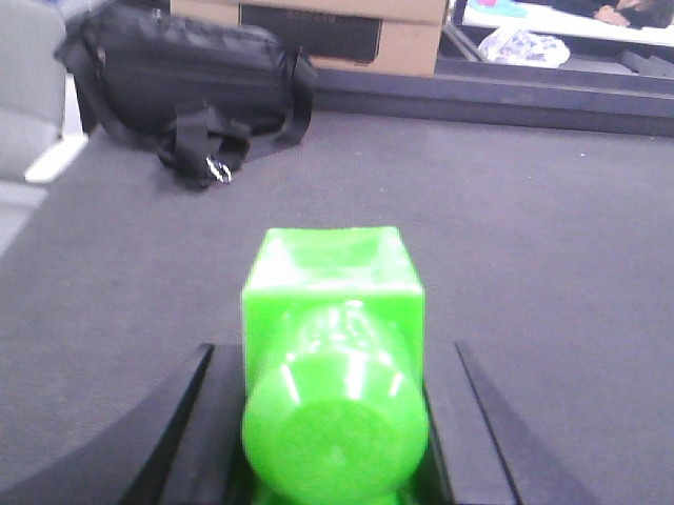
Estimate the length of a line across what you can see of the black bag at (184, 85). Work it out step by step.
Real span ≈ 20.5 cm
Endpoints: (147, 146), (222, 26)
Span in the image = √((222 - 147)² + (146 - 26)²) = 142 px
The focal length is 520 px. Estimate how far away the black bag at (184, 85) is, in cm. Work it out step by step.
Distance from the camera = focal length · real span / span in the image = 520 · 20.5 / 142 = 75.1 cm
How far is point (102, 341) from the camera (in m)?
0.449
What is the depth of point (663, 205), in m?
0.762
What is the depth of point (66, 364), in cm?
42.5
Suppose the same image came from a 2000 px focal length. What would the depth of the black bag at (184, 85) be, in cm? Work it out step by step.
Distance from the camera = focal length · real span / span in the image = 2000 · 20.5 / 142 = 288.7 cm
